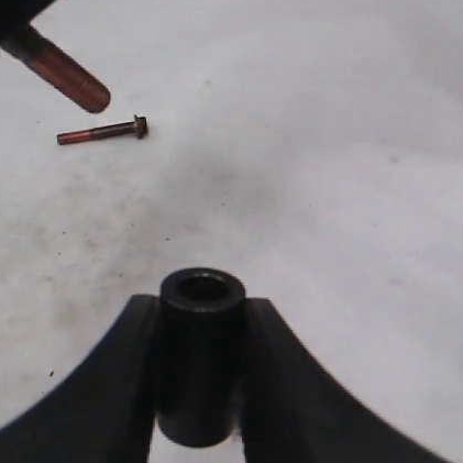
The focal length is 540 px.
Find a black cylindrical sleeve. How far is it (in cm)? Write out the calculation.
Pixel: (200, 357)
Endpoints: (191, 447), (206, 268)
Apparent size = √((206 - 191)² + (447 - 268)²) = 180 px
Real size ≈ 3.7 cm
Distance = focal length × real size / apparent size = 540 × 3.7 / 180 = 11.1 cm
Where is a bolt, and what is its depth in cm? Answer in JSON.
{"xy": [63, 65], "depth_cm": 14.8}
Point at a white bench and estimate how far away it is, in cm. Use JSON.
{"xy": [338, 172], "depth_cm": 40.7}
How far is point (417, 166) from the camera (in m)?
0.41
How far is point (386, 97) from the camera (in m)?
0.48
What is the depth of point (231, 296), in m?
0.11
